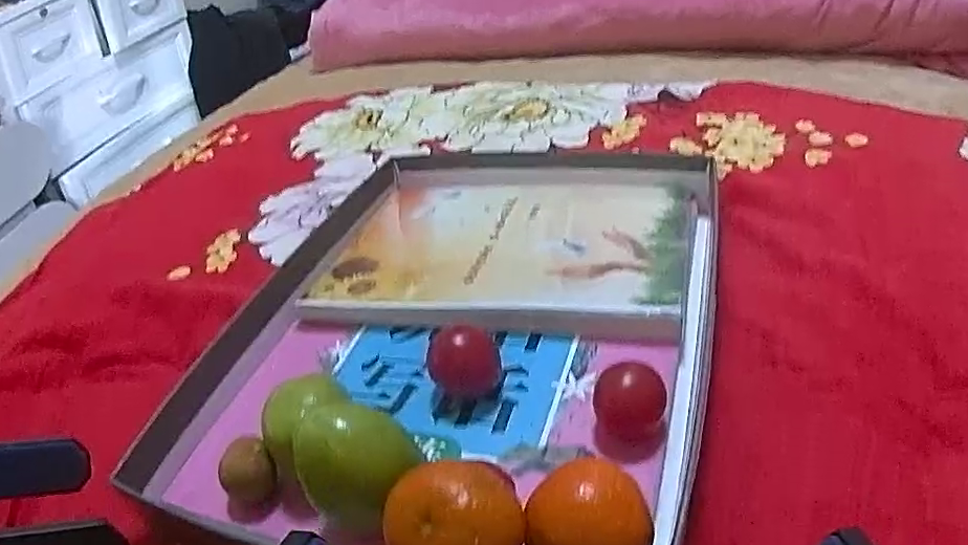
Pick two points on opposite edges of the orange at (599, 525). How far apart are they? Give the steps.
Physical span: about 3.7 cm
Endpoints: (527, 525), (652, 525)
Span in the image = 652 - 527 = 125 px
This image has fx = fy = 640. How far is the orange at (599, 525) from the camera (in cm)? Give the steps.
Depth = focal length * physical span / span in the image = 640 * 3.7 / 125 = 18.9 cm
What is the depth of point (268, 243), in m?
0.389
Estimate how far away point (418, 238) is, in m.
0.369
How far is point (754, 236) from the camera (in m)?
0.346
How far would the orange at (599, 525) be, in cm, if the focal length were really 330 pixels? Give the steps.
Depth = focal length * physical span / span in the image = 330 * 3.7 / 125 = 9.8 cm
